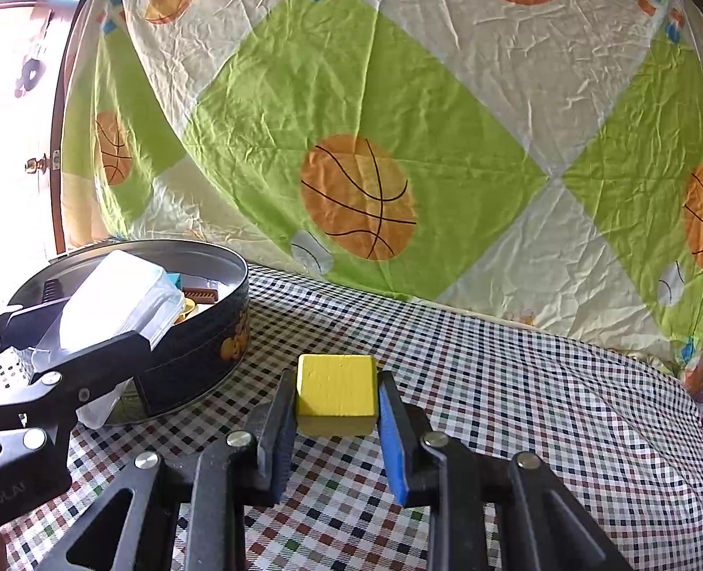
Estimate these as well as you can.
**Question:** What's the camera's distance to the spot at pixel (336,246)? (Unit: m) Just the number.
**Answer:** 0.426

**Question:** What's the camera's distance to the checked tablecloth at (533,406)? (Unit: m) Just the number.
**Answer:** 0.248

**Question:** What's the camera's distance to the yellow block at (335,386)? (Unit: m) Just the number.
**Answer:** 0.107

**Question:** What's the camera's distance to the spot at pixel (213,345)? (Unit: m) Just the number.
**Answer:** 0.214

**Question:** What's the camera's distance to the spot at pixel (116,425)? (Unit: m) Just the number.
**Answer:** 0.158

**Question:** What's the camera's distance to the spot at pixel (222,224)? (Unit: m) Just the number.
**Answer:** 0.476

